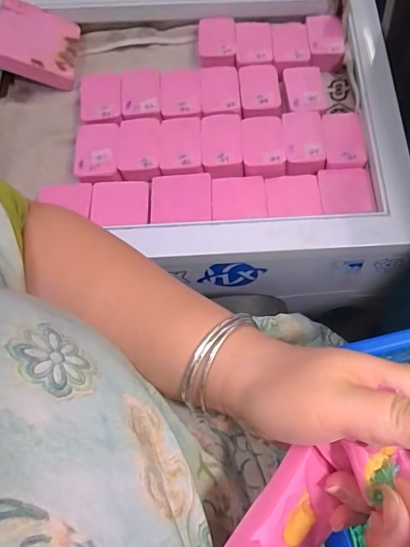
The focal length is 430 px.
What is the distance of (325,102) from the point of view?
50.4 centimetres

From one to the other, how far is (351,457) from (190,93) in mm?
465

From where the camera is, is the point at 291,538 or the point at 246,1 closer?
the point at 291,538

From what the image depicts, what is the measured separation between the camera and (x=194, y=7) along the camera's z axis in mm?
599

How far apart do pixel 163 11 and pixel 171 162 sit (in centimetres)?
24.6

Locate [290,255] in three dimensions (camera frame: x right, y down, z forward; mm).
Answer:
(91, -14, 414)

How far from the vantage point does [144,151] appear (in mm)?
502

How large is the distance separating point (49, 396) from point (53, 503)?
0.119 ft

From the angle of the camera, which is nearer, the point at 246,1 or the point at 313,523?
the point at 313,523

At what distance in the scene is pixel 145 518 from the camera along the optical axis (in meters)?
0.16

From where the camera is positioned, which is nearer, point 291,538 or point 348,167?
point 291,538

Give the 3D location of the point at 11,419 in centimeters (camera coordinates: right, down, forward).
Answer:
(-6.1, 5.1, 15.5)

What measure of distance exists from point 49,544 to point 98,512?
17 millimetres

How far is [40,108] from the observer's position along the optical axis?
1.904ft

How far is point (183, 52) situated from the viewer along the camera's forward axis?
24.06 inches

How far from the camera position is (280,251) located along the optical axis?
0.41 meters

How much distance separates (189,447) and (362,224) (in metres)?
0.28

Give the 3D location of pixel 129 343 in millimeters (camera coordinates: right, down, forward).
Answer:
(-36, 40, 238)

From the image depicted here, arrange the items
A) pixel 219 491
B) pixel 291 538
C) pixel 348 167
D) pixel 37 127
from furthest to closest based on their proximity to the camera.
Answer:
pixel 37 127, pixel 348 167, pixel 219 491, pixel 291 538

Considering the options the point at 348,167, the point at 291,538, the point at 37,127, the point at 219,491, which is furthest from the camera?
the point at 37,127

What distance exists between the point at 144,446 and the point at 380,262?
33.7 centimetres

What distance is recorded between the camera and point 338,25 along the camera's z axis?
1.831 ft

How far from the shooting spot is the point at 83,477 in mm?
157
